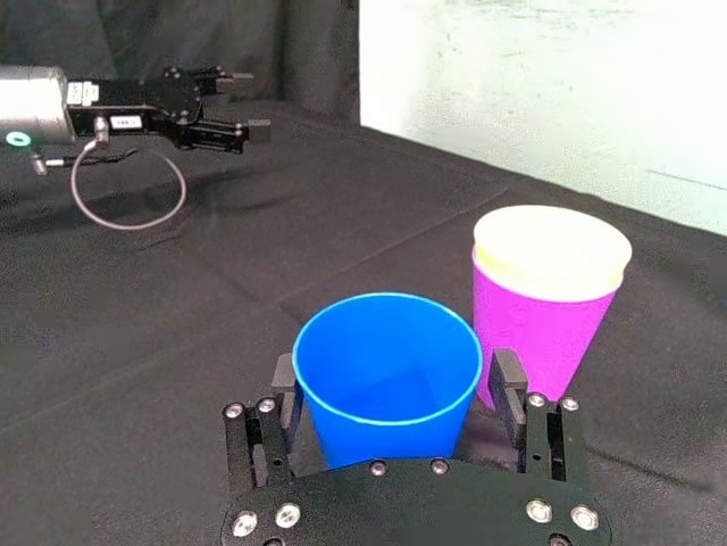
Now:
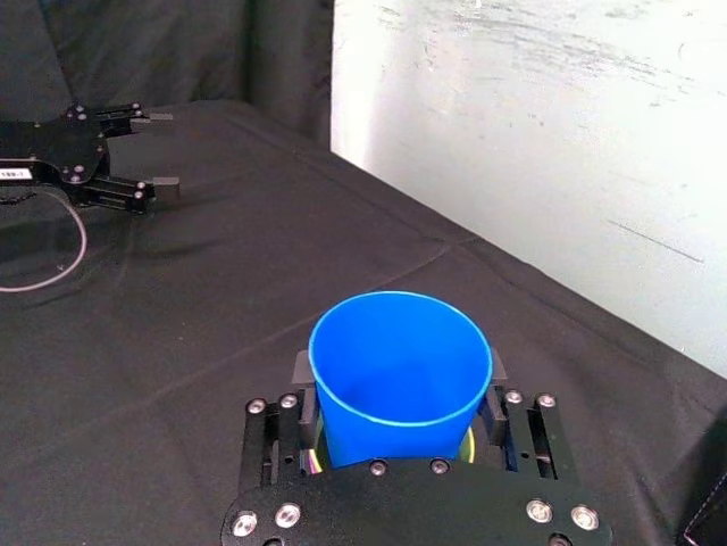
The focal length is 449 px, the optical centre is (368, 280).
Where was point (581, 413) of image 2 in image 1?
[673, 290]
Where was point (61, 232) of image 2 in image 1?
[148, 199]
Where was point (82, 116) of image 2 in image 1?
[177, 75]
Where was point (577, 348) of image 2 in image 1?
[654, 247]
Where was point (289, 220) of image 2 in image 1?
[352, 177]
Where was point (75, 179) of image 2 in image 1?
[183, 120]
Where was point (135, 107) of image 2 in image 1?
[219, 69]
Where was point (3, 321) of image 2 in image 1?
[119, 260]
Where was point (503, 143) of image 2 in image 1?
[533, 114]
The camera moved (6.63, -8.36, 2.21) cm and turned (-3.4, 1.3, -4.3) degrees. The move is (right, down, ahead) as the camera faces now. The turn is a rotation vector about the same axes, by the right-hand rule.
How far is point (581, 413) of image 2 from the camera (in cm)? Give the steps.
Same point in image 1: (673, 290)
Lens distortion: small
Without the rotation = (673, 290) rotated by (3.4, -1.3, 4.3) degrees = (657, 286)
Shift in y = 286 - 413 = -127 px
Pixels from centre = 286 - 280 = 6 px
Depth = (focal length * move down - pixels from centre * move ahead) / shift = (449 * (-8.36) - 6 * 2.21) / (-127) = (-3753.64 - 13.26) / (-127) = -3766.9 / (-127) = 29.7 cm
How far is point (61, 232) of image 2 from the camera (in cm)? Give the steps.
Same point in image 1: (148, 199)
Lens distortion: small
Without the rotation = (148, 199) rotated by (3.4, -1.3, 4.3) degrees = (140, 153)
Shift in x = 140 - 61 = 79 px
Pixels from centre = 140 - 368 = -228 px
Depth = (focal length * move right - pixels from centre * move ahead) / shift = (449 * 6.63 - (-228) * 2.21) / 79 = (2976.87 - (-503.88)) / 79 = 3480.75 / 79 = 44.1 cm
